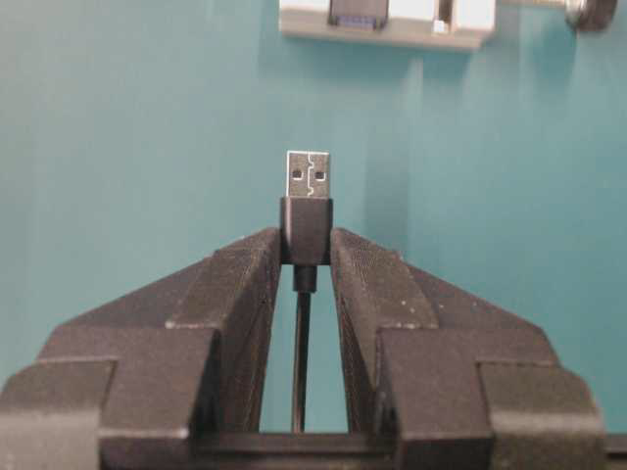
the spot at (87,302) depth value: 7.7 inches.
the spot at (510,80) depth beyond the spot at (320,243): 1.9 inches.
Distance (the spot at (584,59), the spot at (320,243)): 4.8 inches.
